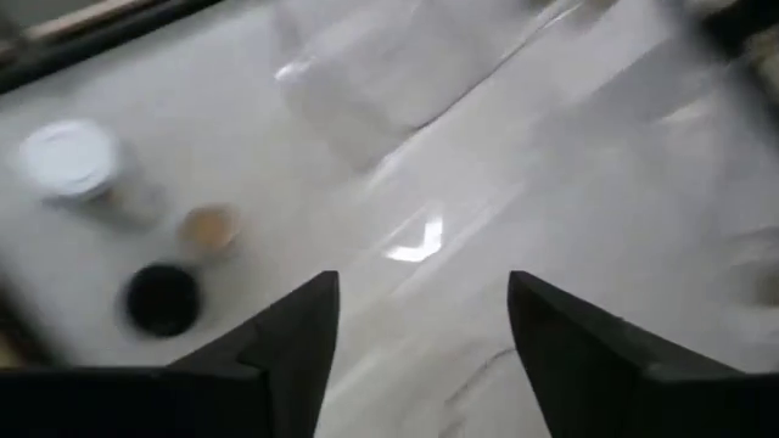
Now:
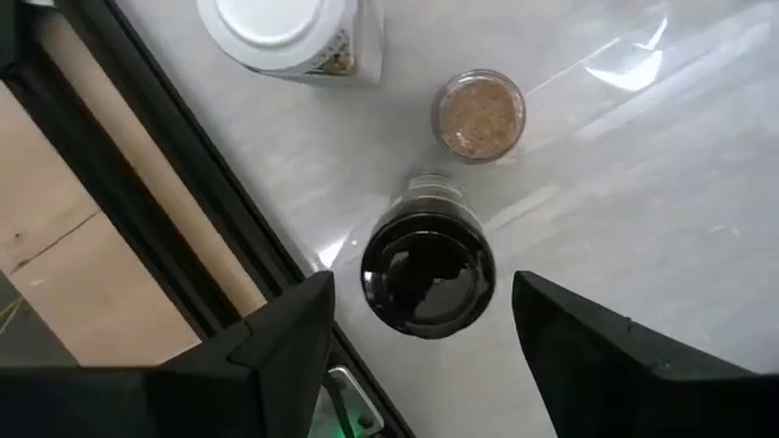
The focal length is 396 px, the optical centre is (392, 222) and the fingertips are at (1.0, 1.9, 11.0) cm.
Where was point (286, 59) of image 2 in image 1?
[81, 188]
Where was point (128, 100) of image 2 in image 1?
out of view
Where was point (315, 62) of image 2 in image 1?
[98, 192]
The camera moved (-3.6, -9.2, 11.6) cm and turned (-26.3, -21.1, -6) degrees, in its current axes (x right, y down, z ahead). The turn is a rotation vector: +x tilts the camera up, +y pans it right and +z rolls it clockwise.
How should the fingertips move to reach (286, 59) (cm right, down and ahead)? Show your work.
Match in image 1: (81, 188)
Lens distortion: small
Corrected for the turn = (81, 188) rotated by (26.3, 21.1, 6) degrees = (257, -17)
Disparity in y = -17 - 59 = -76 px
Pixels from centre = -17 - 222 = -239 px
Depth = (focal length × move down - pixels from centre × move ahead) / disparity = (396 × (-9.2) - (-239) × 11.6) / (-76) = (-3643.2 - (-2772.4)) / (-76) = -870.8 / (-76) = 11.5 cm
Right of the camera = (x - centre x) × depth / focal length = (286 - 392) × 11.5 / 396 = -3.1 cm
Down from the camera = (y - centre y) × depth / focal length = (59 - 222) × 11.5 / 396 = -4.7 cm
Offset = (right, down, depth) - fingertips = (-3.1, -4.7, 11.5) - (1.0, 1.9, 11.0) = (-4.1, -6.6, 0.5) cm
Would closing now pinch that exact spot? no
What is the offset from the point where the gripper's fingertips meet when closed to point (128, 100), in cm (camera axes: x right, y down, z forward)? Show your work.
Match in image 1: out of view, so can't triangulate
Depth by eye ≈ 21.5 cm
Right of the camera ≈ -14.5 cm
Down from the camera ≈ -6.7 cm
Offset = (right, down, depth) - fingertips = (-14.5, -6.7, 21.5) - (1.0, 1.9, 11.0) = (-15.5, -8.6, 10.5) cm
Would closing now pinch that exact spot? no
